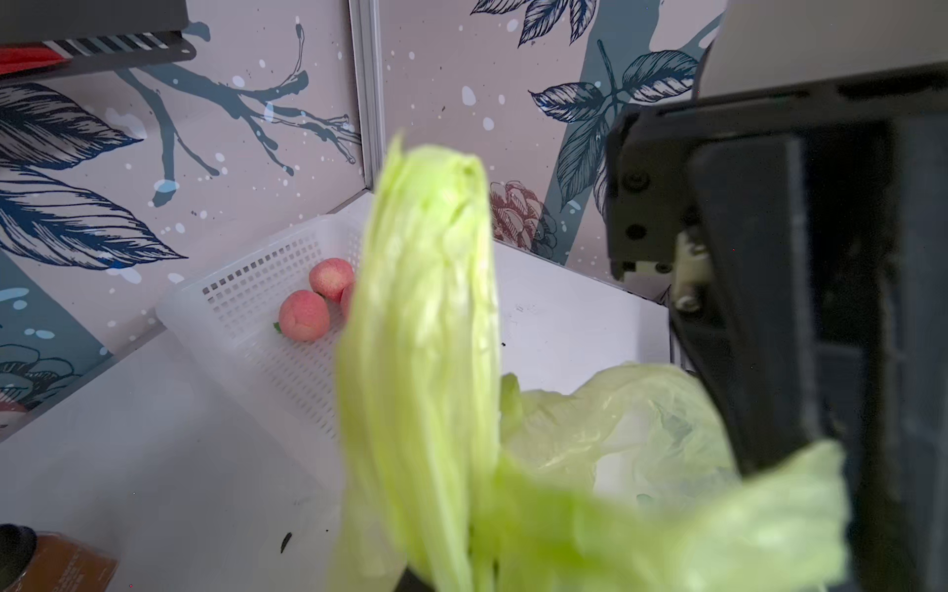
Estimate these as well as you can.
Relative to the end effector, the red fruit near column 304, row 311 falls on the left.
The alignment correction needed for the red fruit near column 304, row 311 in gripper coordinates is 22.4 cm to the left and 13.8 cm down.
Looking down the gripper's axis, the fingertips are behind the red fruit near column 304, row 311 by 32.4 cm.
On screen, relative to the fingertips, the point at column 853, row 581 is lower.
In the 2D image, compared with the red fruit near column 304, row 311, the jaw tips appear lower.
